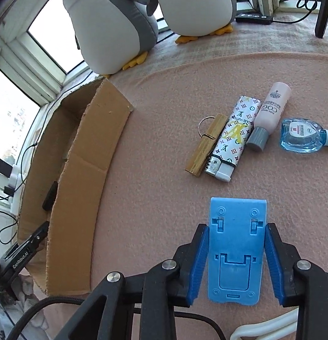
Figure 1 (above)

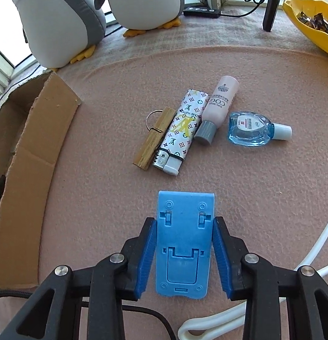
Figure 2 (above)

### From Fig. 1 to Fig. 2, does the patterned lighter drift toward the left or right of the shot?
left

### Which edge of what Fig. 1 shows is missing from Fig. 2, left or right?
left

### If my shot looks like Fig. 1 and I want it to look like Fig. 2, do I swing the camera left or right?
right

